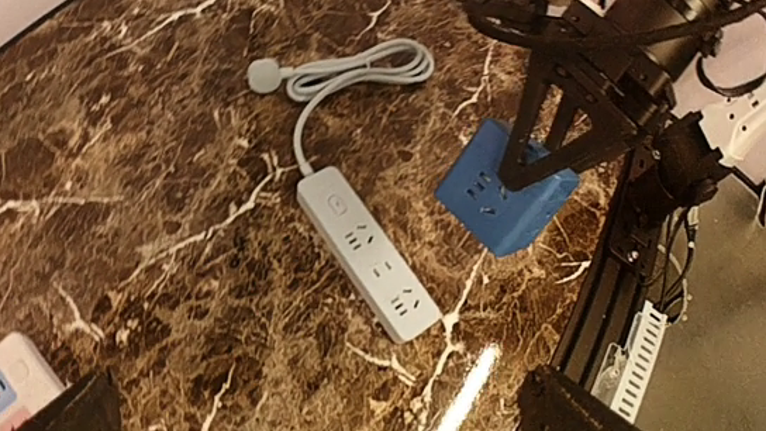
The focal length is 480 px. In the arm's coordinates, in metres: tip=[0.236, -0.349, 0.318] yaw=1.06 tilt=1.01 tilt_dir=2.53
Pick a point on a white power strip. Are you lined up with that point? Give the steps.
White power strip: pixel (380, 273)
Spot straight below the gripper: (264, 423)
Gap right in the image ≈ 0.094 m
Gap up in the image ≈ 0.126 m
Image right, in the arm's axes = (cos(yaw), sin(yaw)) = (cos(1.06), sin(1.06)) = (0.489, 0.872)
Image up, in the arm's axes = (-sin(yaw), cos(yaw)) = (-0.872, 0.489)
Move = gap right * image right + gap up * image up = 0.094 * (0.489, 0.872) + 0.126 * (-0.872, 0.489) = (-0.064, 0.144) m
New position = tip + move = (0.236, -0.349) + (-0.064, 0.144) = (0.172, -0.205) m
Length of the move = sqrt((-0.064)^2 + 0.144^2) = 0.158 m
Lined up (within 0.02 m)? 0.158 >= 0.02, so no
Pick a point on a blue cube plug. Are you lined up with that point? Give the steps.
Blue cube plug: pixel (506, 220)
Spot straight below the gripper: (264, 423)
Gap right in the image ≈ 0.122 m
Gap up in the image ≈ 0.101 m
Image right, in the arm's axes = (cos(yaw), sin(yaw)) = (cos(1.06), sin(1.06)) = (0.489, 0.872)
Image up, in the arm's axes = (-sin(yaw), cos(yaw)) = (-0.872, 0.489)
Move = gap right * image right + gap up * image up = 0.122 * (0.489, 0.872) + 0.101 * (-0.872, 0.489) = (-0.028, 0.156) m
New position = tip + move = (0.236, -0.349) + (-0.028, 0.156) = (0.208, -0.193) m
Length of the move = sqrt((-0.028)^2 + 0.156^2) = 0.158 m
Lined up (within 0.02 m)? 0.158 >= 0.02, so no
